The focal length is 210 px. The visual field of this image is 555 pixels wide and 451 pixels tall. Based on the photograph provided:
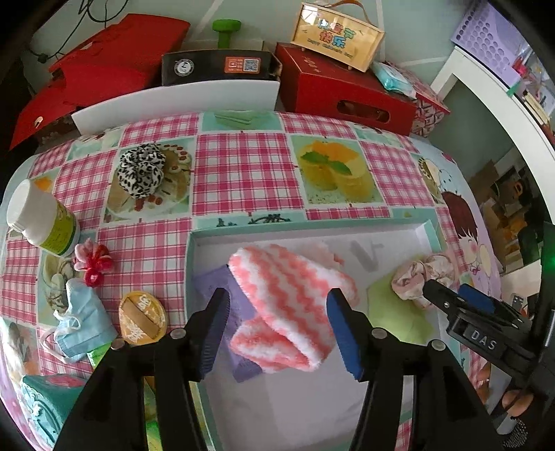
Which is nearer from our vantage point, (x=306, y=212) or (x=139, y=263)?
(x=139, y=263)

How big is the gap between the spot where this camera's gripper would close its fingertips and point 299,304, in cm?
2.6

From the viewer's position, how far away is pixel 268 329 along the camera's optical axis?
134mm

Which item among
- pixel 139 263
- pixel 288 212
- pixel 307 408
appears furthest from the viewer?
pixel 288 212

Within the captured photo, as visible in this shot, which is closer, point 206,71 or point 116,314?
point 116,314

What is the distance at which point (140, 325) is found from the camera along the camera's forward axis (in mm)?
144

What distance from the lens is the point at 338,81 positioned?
32.4 cm

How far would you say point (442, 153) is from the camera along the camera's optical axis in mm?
379

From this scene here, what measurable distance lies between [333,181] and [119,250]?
26.4cm

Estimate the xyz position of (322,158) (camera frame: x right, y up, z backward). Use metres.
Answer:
(0.062, 0.108, -0.269)

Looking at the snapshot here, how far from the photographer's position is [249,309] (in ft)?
0.54

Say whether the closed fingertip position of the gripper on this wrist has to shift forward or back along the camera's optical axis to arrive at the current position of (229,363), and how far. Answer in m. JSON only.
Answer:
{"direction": "forward", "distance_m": 0.028}

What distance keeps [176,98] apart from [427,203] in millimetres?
447

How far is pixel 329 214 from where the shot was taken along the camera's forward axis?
0.778ft

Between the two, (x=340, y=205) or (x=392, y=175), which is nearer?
(x=340, y=205)

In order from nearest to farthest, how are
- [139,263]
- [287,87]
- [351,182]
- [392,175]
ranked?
[139,263], [351,182], [392,175], [287,87]

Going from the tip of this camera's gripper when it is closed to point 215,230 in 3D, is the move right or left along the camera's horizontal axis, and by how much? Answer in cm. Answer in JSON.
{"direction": "left", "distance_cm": 5.2}

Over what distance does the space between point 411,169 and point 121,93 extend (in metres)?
0.53

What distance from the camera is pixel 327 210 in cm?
23.9

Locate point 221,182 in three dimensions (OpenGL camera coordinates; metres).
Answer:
(-0.062, 0.063, -0.229)

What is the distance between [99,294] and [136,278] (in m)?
0.05

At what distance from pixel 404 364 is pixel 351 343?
24mm

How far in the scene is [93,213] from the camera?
0.19 m

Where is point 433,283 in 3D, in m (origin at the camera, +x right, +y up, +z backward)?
(0.139, -0.040, -0.148)

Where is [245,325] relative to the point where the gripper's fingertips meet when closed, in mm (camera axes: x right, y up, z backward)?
(-21, -25, -6)

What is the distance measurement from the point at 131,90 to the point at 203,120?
0.16 meters

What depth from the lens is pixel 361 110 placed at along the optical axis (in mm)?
378
